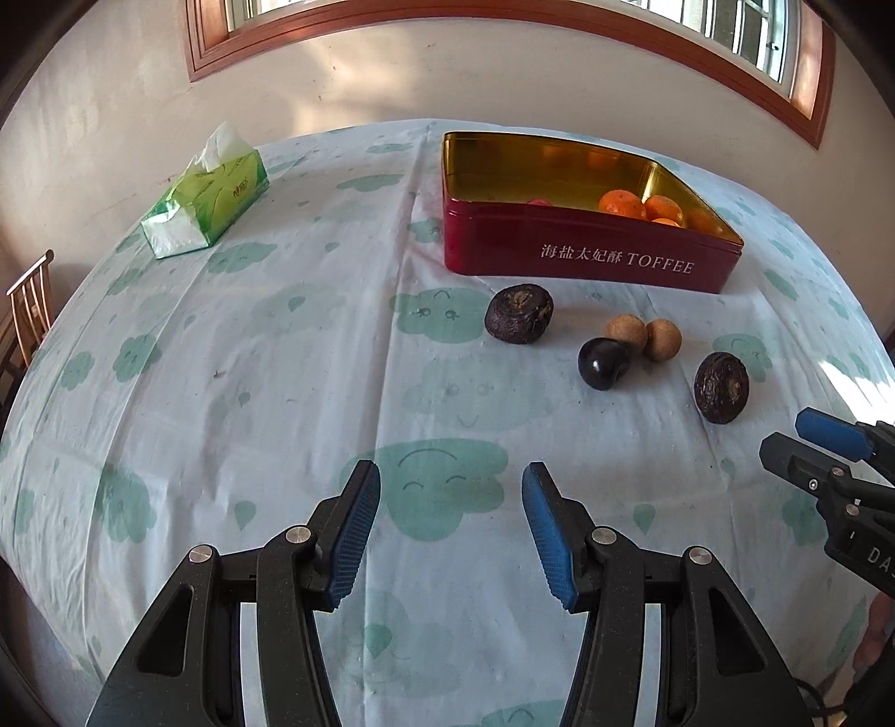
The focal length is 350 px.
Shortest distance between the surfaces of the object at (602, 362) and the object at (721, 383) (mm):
39
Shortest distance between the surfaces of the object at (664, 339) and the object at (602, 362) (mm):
21
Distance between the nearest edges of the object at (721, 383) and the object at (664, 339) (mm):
17
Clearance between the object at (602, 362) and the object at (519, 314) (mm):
20
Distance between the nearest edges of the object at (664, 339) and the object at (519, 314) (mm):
55
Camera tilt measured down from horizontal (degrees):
53
